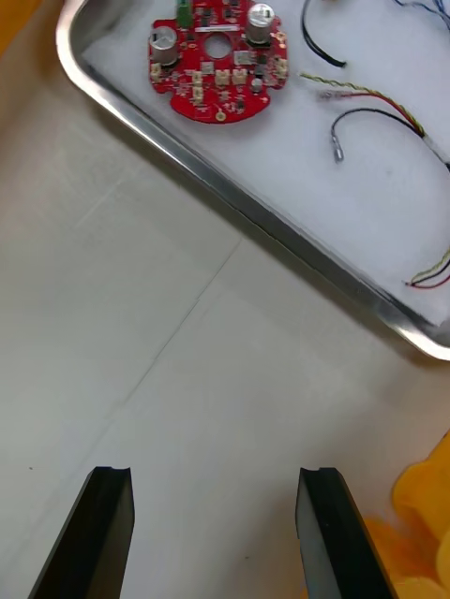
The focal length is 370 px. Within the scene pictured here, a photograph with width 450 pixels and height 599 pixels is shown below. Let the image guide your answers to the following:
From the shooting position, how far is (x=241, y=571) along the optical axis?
0.272 metres

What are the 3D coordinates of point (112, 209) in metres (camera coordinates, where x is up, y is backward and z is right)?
(0.063, -0.257, -0.072)

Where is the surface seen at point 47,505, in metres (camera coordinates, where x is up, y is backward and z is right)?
(-0.151, -0.267, -0.124)

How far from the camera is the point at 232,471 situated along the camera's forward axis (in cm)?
26.8

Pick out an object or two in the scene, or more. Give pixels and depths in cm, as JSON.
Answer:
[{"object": "round red circuit board", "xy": [218, 58], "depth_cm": 24.8}, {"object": "shiny metal tray", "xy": [233, 203], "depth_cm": 25.8}]

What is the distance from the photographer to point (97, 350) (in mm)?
260

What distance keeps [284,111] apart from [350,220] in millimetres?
89

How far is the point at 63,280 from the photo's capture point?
0.256m

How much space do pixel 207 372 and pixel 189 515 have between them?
10.7cm

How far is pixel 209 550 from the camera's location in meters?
0.271

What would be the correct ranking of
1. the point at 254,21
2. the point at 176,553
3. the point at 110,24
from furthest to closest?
the point at 176,553 → the point at 110,24 → the point at 254,21

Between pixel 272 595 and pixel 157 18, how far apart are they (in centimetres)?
42.3

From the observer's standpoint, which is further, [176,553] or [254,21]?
[176,553]

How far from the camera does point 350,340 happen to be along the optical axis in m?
0.270

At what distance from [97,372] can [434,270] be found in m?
0.254

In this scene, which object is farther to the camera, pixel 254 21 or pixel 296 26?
pixel 296 26

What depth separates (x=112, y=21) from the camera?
250 millimetres

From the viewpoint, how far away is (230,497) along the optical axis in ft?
0.882
